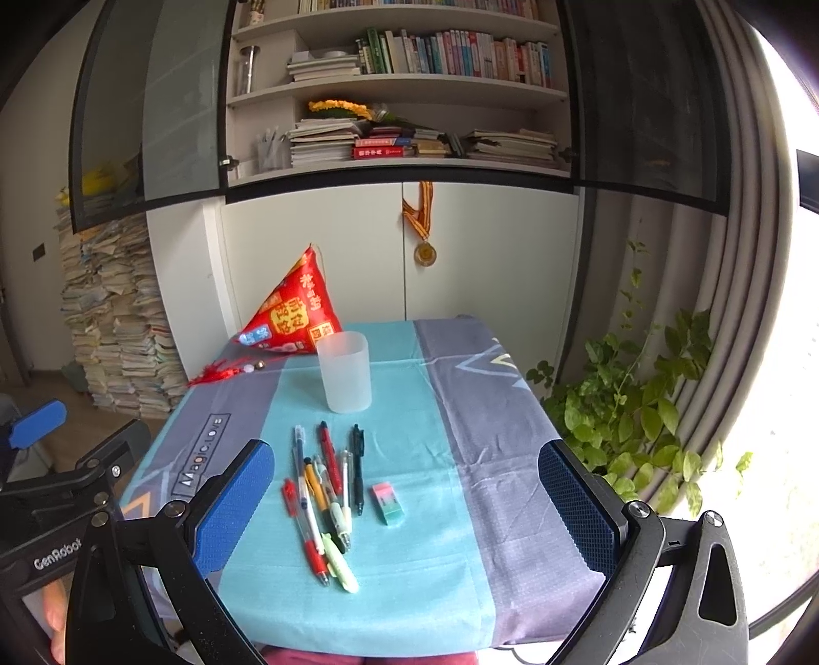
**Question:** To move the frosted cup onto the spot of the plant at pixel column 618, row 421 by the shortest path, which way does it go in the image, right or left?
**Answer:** Right.

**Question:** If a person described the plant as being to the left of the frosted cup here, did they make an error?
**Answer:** Yes.

